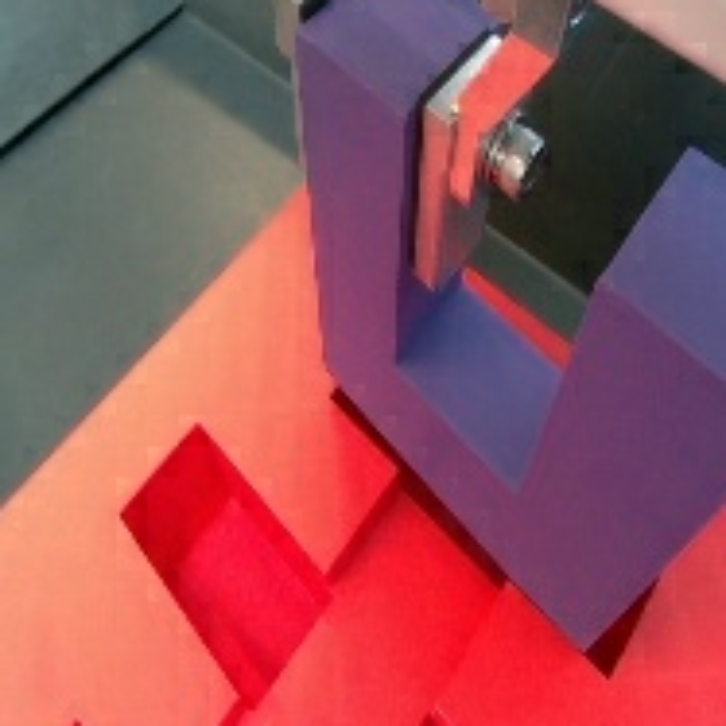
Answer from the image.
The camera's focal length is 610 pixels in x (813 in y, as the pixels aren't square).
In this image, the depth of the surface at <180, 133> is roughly 0.358 meters.
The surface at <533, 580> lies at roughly 0.165 meters from the camera.
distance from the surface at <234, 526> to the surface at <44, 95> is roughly 0.268 meters
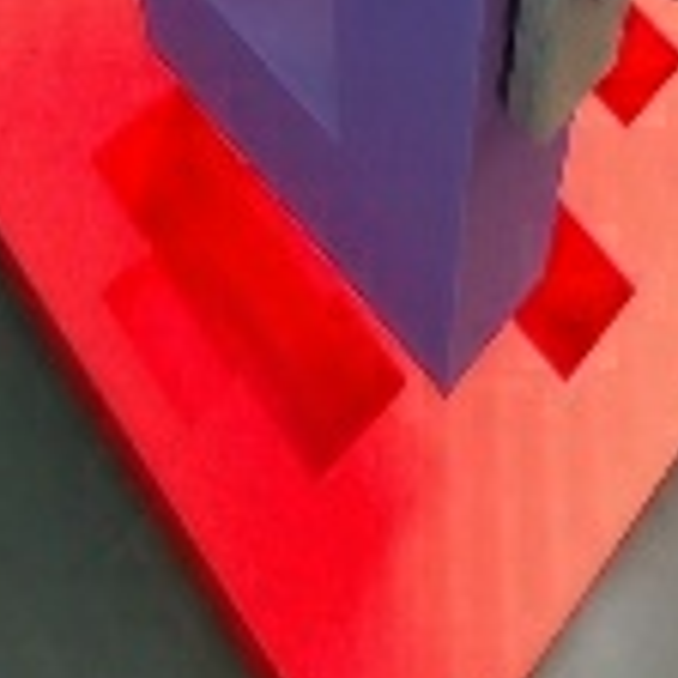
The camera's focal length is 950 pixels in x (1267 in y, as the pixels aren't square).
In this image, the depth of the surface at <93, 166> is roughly 0.291 meters.
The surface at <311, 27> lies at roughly 0.180 meters from the camera.
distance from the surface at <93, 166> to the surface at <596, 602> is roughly 0.186 meters
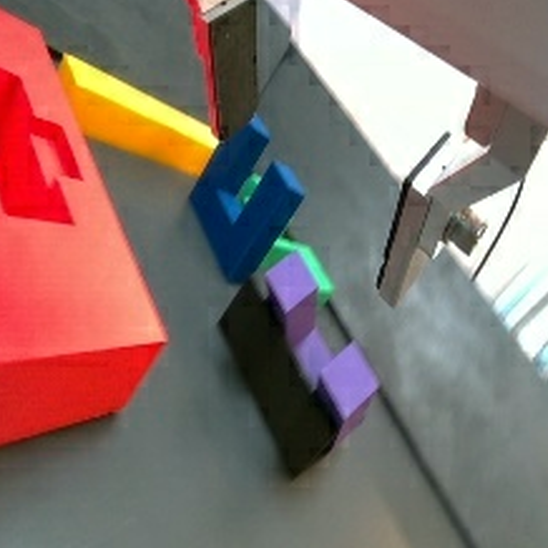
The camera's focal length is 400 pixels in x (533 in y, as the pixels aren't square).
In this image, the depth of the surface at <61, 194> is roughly 0.223 meters.
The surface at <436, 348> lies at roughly 0.523 meters from the camera.
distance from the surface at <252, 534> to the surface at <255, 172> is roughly 0.458 meters
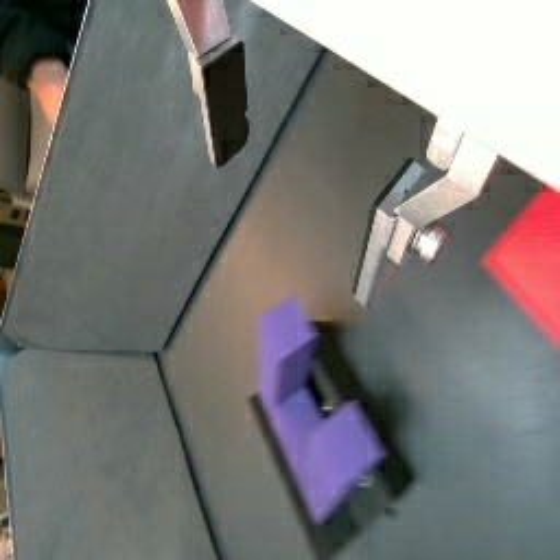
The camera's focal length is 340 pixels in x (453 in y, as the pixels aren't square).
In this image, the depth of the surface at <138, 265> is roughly 0.428 meters.
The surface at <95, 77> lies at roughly 0.360 meters from the camera.
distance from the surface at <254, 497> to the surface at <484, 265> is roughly 0.271 meters
